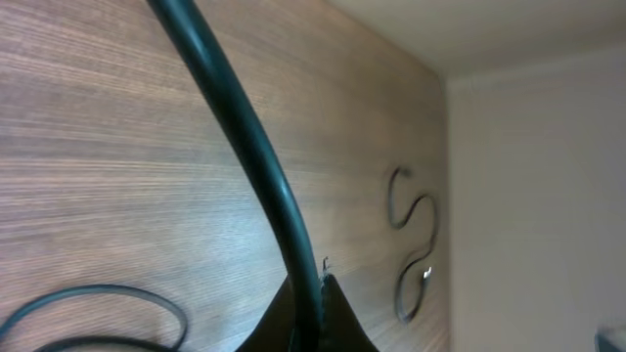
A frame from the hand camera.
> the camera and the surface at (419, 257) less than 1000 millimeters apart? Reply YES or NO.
YES
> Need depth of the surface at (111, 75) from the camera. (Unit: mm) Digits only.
237
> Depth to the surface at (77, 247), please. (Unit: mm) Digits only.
220
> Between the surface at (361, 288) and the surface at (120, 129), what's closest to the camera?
surface at (120, 129)
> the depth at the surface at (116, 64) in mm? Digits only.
240
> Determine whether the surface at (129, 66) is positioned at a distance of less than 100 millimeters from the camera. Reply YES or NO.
NO
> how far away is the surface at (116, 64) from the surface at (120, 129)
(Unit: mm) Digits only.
50
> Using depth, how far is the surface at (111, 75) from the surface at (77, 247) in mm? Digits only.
128
